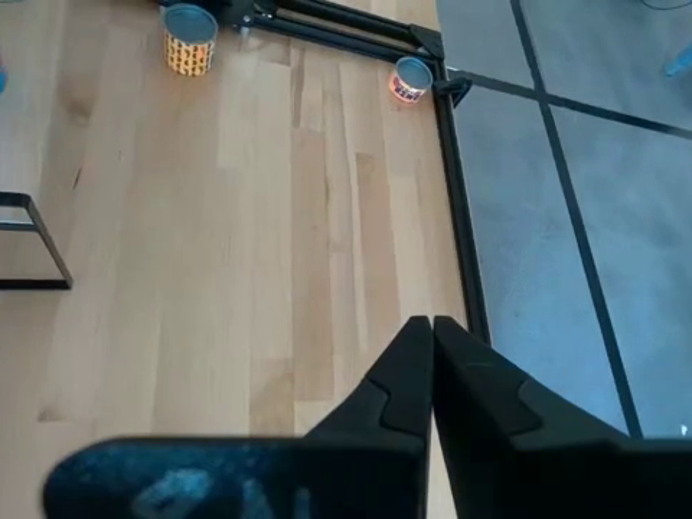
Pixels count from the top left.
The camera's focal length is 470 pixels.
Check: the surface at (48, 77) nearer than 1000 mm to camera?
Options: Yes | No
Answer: Yes
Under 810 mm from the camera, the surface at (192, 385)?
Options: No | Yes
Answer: Yes
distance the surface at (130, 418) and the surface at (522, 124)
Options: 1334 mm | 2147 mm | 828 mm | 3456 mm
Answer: 2147 mm
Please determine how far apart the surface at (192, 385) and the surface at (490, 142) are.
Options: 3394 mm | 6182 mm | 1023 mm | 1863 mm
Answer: 1863 mm
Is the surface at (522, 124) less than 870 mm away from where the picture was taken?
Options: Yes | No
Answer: No
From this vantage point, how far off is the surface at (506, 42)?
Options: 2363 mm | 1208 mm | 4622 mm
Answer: 2363 mm
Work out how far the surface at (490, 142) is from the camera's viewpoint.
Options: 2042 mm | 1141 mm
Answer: 2042 mm
